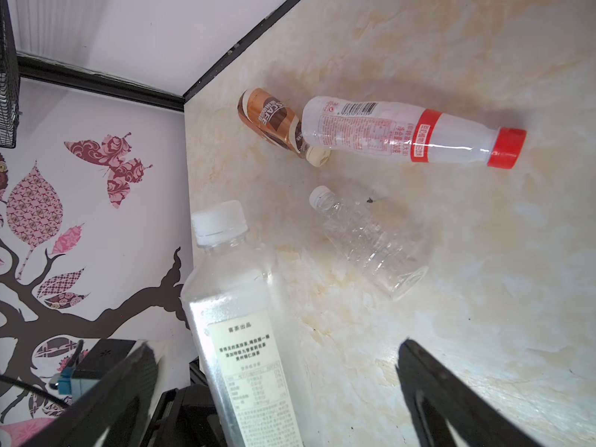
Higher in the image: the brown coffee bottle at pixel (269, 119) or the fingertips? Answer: the brown coffee bottle at pixel (269, 119)
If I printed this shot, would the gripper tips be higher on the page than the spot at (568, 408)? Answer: yes
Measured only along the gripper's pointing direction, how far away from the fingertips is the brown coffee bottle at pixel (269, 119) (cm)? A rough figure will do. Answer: 31 cm
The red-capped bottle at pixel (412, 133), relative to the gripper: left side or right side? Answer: right
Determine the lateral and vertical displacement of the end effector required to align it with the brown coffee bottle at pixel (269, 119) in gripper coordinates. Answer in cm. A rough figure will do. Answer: 1 cm left; 4 cm up
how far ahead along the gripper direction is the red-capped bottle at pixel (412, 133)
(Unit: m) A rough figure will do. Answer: 0.17 m
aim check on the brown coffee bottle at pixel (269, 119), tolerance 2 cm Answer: no
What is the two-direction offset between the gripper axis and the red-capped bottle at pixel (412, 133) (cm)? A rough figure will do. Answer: 13 cm right; 4 cm up
